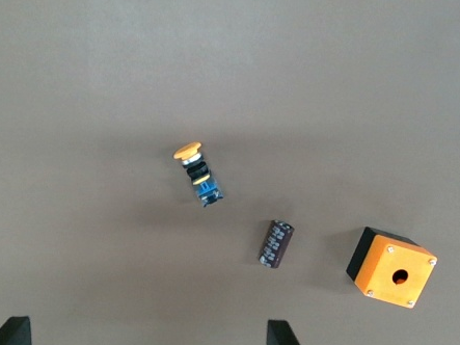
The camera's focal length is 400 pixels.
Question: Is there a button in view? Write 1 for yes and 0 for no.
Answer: 1

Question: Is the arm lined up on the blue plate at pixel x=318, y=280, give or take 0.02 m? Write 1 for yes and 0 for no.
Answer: I can't see the blue plate here.

